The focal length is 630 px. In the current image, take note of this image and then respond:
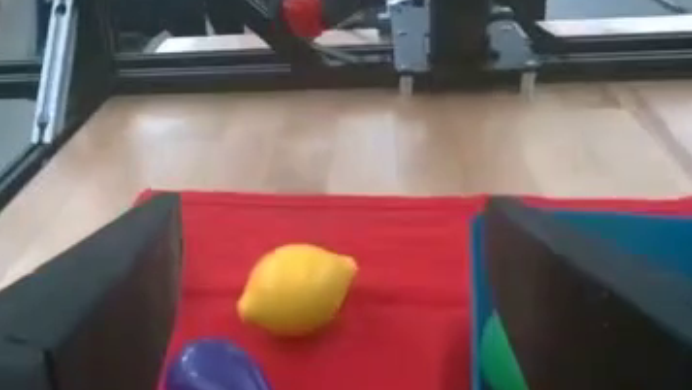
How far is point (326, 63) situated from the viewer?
583mm

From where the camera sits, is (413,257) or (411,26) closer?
(413,257)

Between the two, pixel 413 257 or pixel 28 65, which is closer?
pixel 413 257

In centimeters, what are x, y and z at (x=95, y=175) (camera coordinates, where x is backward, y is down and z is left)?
(-46.5, -1.5, 19.3)

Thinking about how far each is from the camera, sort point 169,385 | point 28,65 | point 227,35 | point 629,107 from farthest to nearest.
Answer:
point 227,35 > point 28,65 > point 629,107 > point 169,385

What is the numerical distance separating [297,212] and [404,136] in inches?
5.20

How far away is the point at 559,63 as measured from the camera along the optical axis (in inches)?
22.66

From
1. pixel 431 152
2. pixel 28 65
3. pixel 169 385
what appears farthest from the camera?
pixel 28 65

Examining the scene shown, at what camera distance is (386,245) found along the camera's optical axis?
379 mm

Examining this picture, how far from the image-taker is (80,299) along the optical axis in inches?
2.68

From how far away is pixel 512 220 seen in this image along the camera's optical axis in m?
0.10

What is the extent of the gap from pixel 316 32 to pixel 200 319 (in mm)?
163

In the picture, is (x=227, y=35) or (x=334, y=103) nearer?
(x=334, y=103)

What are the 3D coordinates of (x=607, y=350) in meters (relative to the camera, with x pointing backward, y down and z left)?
(-0.078, 0.018, -0.030)

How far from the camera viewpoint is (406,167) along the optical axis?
0.46 m

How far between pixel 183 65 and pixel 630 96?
0.41 metres

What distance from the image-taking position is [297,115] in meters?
0.55

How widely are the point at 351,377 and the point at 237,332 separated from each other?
0.208 ft

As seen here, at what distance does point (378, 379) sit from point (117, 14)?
0.46 m

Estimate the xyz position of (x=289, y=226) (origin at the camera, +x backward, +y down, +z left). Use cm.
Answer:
(-39.7, 1.9, 3.6)

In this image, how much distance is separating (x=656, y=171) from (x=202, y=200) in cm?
30.5

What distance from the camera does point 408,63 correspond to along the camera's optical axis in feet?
1.87

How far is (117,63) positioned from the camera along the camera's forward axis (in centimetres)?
59.8
